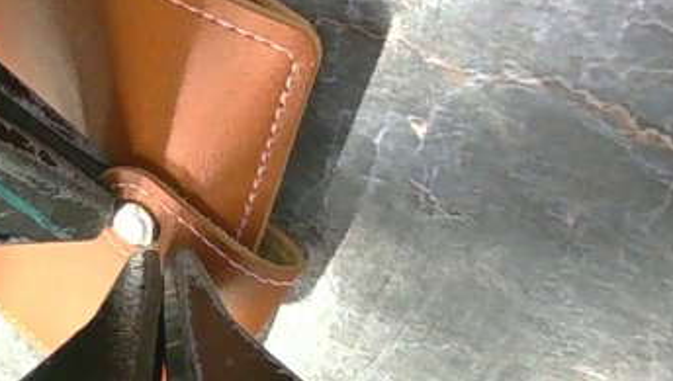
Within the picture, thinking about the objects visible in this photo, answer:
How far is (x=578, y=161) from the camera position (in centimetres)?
12.3

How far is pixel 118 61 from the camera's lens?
0.135 metres

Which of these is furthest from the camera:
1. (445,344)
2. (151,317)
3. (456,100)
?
(445,344)

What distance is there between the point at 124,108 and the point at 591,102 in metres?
0.071

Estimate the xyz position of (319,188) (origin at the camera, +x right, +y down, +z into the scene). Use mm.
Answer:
(-3, 0, 148)

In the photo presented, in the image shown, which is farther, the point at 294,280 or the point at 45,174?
the point at 294,280

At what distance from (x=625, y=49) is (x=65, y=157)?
8.2 cm

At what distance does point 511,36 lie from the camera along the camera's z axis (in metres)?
0.120

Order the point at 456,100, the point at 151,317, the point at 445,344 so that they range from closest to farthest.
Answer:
1. the point at 151,317
2. the point at 456,100
3. the point at 445,344

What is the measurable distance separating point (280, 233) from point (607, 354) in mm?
55

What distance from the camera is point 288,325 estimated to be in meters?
0.166

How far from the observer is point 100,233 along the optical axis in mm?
149

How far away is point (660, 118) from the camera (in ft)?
0.376

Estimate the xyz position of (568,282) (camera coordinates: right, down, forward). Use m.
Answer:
(0.033, 0.013, 0.131)

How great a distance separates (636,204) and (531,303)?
24 mm

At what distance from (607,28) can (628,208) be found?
0.081 ft

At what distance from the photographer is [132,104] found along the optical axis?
0.451 feet

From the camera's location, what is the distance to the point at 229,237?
141 millimetres

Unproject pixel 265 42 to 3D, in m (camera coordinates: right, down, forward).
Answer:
(-0.011, -0.022, 0.124)

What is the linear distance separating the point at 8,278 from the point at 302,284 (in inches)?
2.72

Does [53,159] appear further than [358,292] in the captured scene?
No

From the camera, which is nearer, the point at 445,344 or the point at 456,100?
the point at 456,100

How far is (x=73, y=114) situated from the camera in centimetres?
14.4
